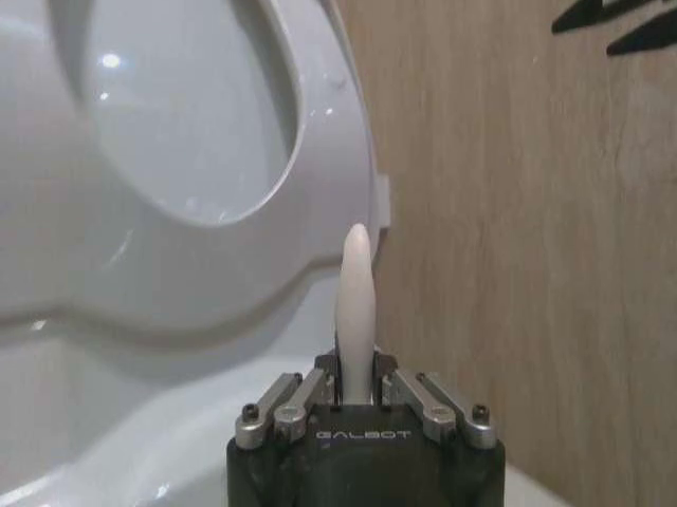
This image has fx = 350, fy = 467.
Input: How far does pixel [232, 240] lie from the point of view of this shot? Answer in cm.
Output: 29.8 cm.
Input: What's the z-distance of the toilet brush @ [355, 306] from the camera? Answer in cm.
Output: 18.2 cm.
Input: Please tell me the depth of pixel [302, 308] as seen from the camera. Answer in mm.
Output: 367 mm.
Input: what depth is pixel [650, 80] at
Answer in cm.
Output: 43.4 cm.
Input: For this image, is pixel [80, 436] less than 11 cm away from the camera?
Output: No.
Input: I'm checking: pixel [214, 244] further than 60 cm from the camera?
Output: No.
